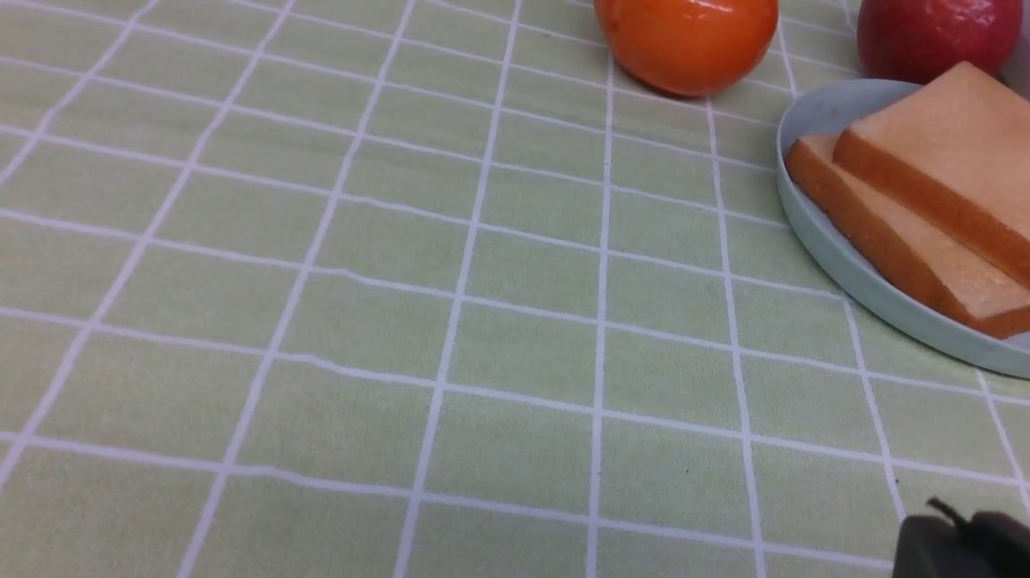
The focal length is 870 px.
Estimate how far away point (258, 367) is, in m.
0.240
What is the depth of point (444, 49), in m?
0.380
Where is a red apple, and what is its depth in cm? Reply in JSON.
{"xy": [917, 35], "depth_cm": 42.1}
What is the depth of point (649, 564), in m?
0.228
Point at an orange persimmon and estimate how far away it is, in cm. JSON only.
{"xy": [686, 44], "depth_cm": 36.8}
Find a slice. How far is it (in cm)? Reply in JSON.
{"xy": [1016, 184], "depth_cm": 35.0}
